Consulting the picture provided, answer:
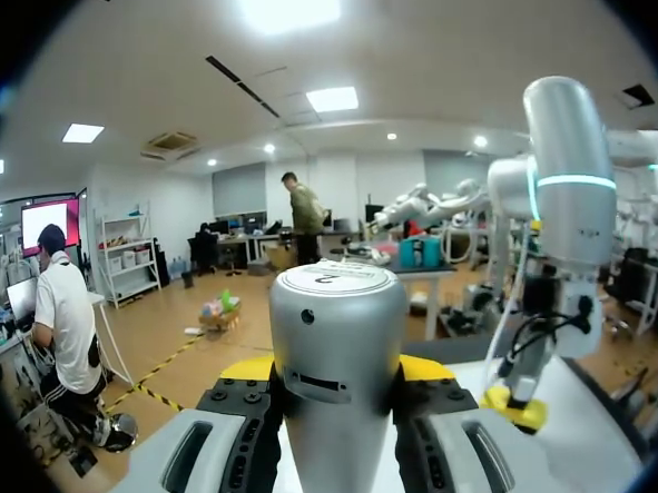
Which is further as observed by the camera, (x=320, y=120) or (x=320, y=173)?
(x=320, y=173)

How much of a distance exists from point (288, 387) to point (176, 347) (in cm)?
245.7

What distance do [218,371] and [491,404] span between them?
1.88 metres

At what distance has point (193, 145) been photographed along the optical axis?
3.42 m

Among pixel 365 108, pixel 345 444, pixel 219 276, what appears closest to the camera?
pixel 345 444

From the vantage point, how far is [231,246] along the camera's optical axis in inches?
198.66

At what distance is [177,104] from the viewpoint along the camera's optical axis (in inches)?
78.92

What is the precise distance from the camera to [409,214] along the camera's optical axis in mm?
1392

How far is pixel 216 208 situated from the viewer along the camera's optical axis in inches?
214.15

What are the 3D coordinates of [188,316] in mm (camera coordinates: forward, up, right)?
(2537, -869, -1805)

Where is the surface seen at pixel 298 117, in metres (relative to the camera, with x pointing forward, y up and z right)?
(3.167, 1.951, -0.473)

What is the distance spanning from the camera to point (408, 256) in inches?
53.51

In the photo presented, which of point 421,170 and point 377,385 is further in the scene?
point 421,170

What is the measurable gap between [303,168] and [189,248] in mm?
3227

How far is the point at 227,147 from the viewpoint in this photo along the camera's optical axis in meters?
3.94

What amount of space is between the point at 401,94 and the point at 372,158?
2.30 meters

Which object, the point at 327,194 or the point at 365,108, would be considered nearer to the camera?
the point at 365,108

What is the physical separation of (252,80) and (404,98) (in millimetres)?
1935

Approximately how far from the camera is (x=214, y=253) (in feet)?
16.05

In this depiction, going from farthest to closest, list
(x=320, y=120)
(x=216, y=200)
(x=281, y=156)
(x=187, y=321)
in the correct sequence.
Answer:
(x=216, y=200), (x=281, y=156), (x=320, y=120), (x=187, y=321)

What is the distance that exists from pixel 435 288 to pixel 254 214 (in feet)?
15.80

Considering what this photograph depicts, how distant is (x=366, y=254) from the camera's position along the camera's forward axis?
150.1cm

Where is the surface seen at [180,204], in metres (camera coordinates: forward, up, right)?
(4.586, 0.996, -3.397)
